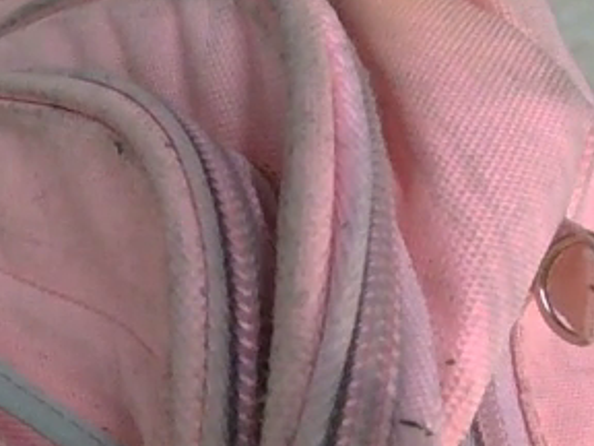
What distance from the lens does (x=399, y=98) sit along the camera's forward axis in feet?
0.33

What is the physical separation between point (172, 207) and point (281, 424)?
1.24 inches

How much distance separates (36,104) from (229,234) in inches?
2.75

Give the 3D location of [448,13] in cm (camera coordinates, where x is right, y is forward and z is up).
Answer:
(2.0, 11.0, 2.8)

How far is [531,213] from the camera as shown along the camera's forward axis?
0.10 metres

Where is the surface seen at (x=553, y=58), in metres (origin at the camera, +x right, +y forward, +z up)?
(0.033, 0.110, 0.021)

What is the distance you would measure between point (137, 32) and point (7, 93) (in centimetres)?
3.0

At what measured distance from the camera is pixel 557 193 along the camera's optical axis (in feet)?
0.33

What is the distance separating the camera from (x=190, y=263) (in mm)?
85

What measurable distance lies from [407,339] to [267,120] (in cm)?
4.5

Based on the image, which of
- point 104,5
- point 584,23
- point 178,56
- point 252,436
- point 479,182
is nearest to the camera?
point 252,436

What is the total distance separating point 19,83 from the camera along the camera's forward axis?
14.6 centimetres

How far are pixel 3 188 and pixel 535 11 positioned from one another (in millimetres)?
95

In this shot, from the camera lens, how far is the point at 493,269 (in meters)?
0.09

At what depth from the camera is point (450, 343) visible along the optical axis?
82 millimetres

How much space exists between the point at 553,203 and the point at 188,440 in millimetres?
53

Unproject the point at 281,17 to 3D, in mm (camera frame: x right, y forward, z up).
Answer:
(-2, 108, 27)

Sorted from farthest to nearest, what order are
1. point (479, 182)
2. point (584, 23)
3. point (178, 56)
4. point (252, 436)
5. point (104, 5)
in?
point (584, 23)
point (104, 5)
point (178, 56)
point (479, 182)
point (252, 436)

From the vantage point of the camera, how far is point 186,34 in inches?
5.06

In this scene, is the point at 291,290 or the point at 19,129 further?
the point at 19,129

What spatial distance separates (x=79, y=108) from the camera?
132mm

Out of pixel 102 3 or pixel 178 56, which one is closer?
pixel 178 56

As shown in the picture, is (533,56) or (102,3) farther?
(102,3)
